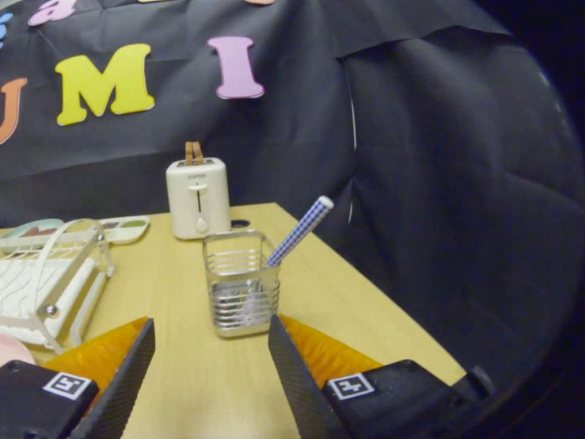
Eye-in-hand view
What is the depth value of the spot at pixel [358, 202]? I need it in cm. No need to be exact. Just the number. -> 100
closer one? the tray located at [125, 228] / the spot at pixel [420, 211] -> tray located at [125, 228]
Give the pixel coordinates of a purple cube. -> not visible
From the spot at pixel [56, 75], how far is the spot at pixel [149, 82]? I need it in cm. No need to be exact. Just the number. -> 37
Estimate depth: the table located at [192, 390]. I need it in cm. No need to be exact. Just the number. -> 16
